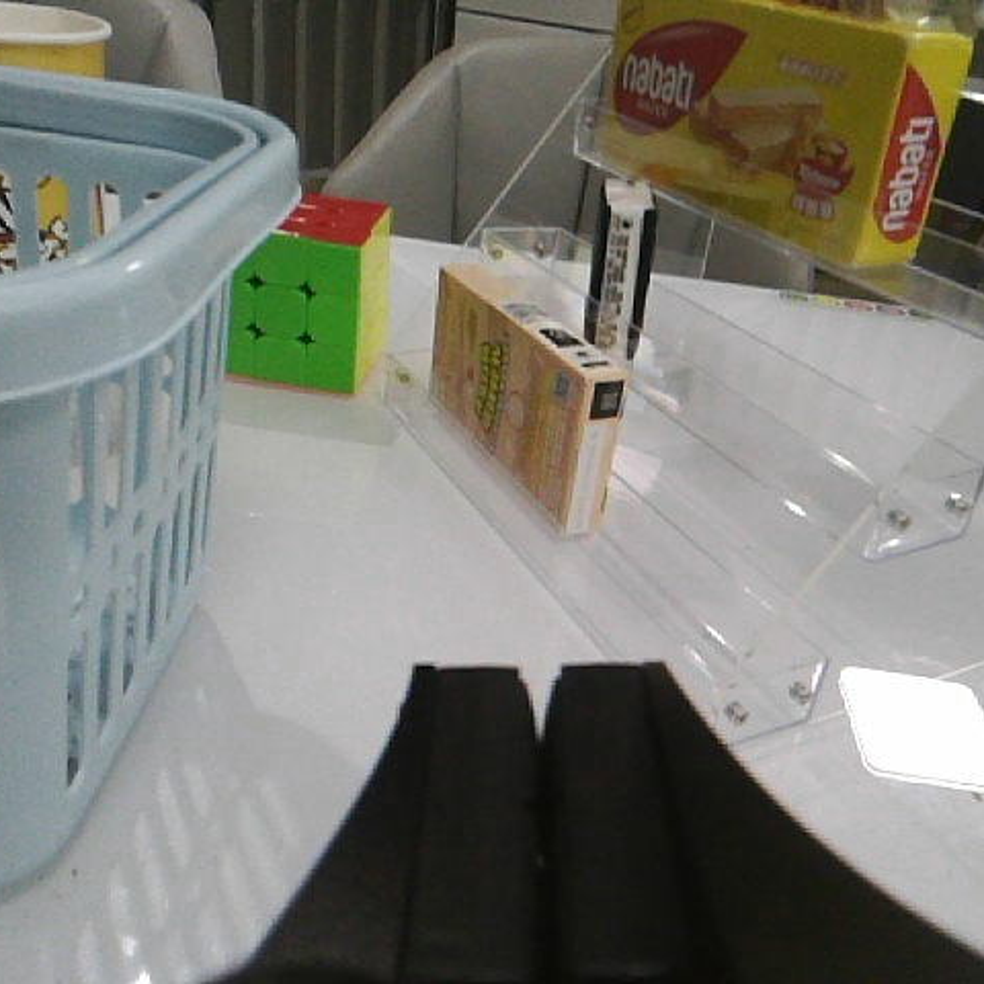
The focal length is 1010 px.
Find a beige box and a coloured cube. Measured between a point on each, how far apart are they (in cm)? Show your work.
Beige box: at (536, 394), depth ≈ 47.9 cm
Coloured cube: at (312, 292), depth ≈ 56.4 cm
Gap across the image ≈ 13.9 cm
Depth gap = 56.4 − 47.9 = 8.5 cm
Straight-line distance = √(gap across the image² + depth gap²) = √(13.9² + 8.5²) = 16.3 cm
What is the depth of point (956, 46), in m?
0.395
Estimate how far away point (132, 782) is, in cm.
32.7
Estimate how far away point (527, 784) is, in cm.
9.3
